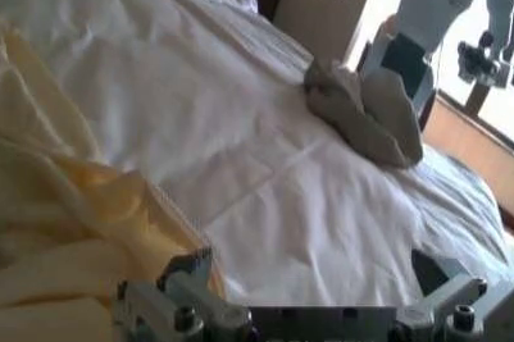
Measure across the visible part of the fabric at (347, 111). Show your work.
Physical size ≈ 29.0 cm
Opposite edges: (308, 105), (417, 122)
Apparent size = √((417 − 308)² + (122 − 105)²) = 110 px
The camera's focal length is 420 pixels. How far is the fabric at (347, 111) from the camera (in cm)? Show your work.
Distance = focal length × physical size ÷ apparent size = 420 × 29.0 ÷ 110 = 110.7 cm
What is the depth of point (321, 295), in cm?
45.5
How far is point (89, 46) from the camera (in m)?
0.659
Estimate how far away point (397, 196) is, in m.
0.808
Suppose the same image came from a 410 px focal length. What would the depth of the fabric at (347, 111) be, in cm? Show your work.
Distance = focal length × physical size ÷ apparent size = 410 × 29.0 ÷ 110 = 108.1 cm
